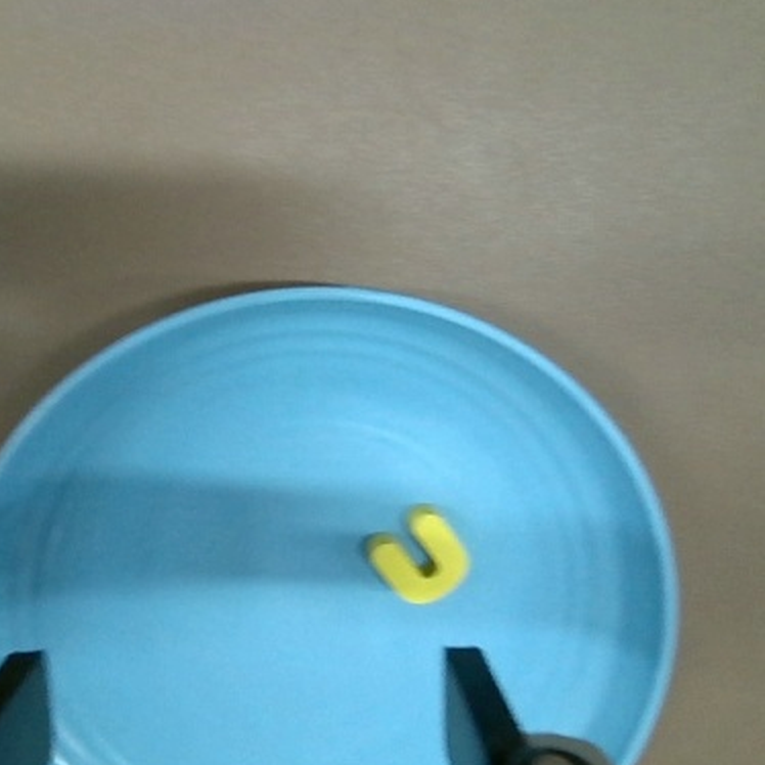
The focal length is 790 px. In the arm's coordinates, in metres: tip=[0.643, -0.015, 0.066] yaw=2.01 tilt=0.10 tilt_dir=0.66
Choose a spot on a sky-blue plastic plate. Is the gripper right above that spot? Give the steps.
Sky-blue plastic plate: at (154, 706)
Spot straight below the gripper: (254, 544)
Offset right in the picture ≈ -0.031 m
Offset up in the picture ≈ -0.050 m
Picture right, in the arm's axes = (cos(yaw), sin(yaw)) = (cos(2.01), sin(2.01)) = (-0.425, 0.905)
Picture up, in the arm's axes = (-sin(yaw), cos(yaw)) = (-0.905, -0.425)
Move = offset right × picture right + offset up × picture up = -0.031 × (-0.425, 0.905) + (-0.050) × (-0.905, -0.425) = (0.058, -0.007) m
Goal = tip + move = (0.643, -0.015) + (0.058, -0.007) = (0.701, -0.022) m
Distance to move = √(0.058² + (-0.007)²) = 0.058 m
Lined up (within 0.02 m)? 0.058 ≥ 0.02, so no
